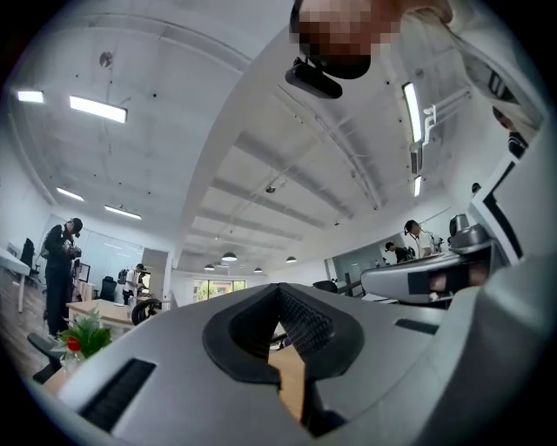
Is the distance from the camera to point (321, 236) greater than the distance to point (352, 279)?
yes
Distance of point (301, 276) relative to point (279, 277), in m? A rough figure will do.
1.2 m
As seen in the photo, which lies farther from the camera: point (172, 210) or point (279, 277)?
point (279, 277)
